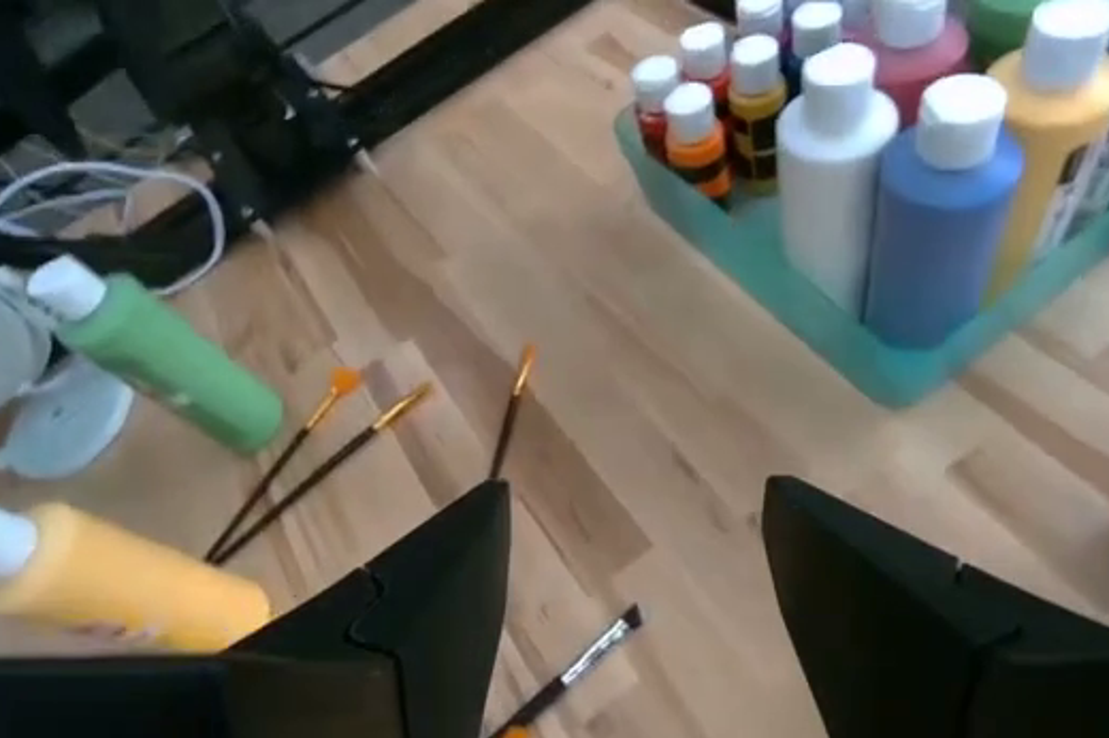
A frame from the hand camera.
1. Suppose the camera faces due south. Is the thin paintbrush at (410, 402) on the east or west side of the green bottle at (116, 323)?
west
2. Seen from the camera, does reaching the green bottle at (116, 323) from its right put the hand between the thin paintbrush and the green bottle at (116, 323)?
yes
